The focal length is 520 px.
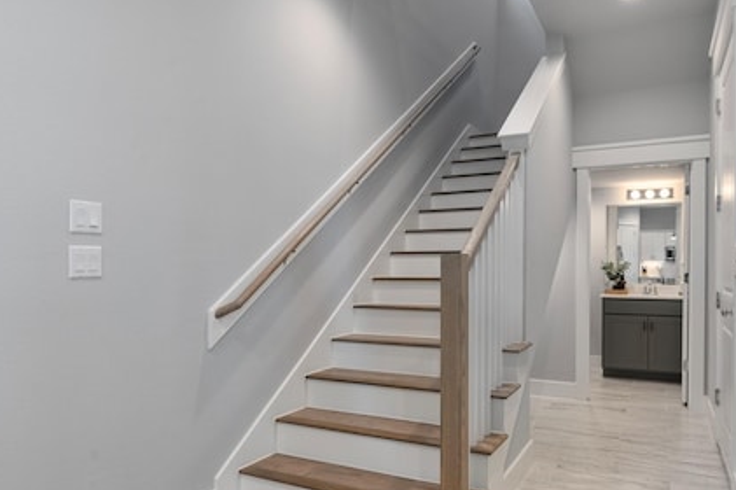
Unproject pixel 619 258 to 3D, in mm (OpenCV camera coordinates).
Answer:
(2794, 147, 5440)

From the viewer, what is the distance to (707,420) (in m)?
3.35

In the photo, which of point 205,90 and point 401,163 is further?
point 401,163

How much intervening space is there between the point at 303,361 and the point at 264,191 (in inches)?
36.3

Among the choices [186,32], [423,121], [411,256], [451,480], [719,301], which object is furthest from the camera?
[423,121]

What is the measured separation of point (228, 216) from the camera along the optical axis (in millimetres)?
2445

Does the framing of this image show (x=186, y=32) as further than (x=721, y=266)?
No

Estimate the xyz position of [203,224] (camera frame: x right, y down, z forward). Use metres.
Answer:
(-0.69, -0.08, 2.32)

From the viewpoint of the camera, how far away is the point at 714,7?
3.26 metres

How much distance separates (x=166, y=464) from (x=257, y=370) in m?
0.58

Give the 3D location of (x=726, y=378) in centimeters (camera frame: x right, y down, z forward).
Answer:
(196, 73, 259)

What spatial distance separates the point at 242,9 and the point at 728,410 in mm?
3174

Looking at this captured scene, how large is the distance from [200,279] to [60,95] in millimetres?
823

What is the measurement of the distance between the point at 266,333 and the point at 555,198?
6.79 feet

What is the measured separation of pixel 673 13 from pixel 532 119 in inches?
63.5

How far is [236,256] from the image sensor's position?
248 centimetres

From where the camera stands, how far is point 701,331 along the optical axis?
12.1ft

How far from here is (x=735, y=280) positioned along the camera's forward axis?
229 cm

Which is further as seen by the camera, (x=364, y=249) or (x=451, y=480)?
(x=364, y=249)

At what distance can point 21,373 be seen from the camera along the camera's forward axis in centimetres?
169

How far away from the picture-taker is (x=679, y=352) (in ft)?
14.8

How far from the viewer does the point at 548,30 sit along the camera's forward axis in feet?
12.4

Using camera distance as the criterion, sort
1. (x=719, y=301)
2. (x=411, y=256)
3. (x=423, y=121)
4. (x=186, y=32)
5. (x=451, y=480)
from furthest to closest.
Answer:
(x=423, y=121), (x=411, y=256), (x=719, y=301), (x=186, y=32), (x=451, y=480)
